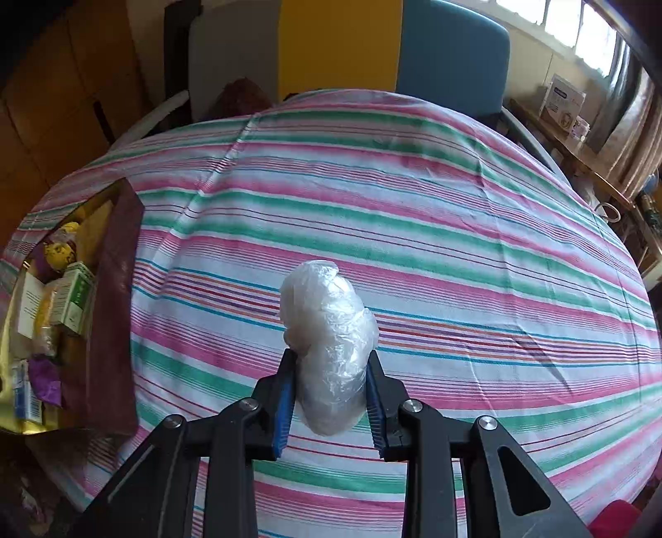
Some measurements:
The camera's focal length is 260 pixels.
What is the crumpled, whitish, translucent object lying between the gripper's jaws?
A bundled plastic bag
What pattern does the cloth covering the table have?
The cloth has multicoloured stripes, including pink, green, blue and white.
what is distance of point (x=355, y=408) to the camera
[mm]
96 mm
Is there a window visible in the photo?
Yes, there is.
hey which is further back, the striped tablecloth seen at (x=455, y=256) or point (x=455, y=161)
point (x=455, y=161)
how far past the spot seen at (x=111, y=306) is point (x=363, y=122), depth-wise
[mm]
145 mm
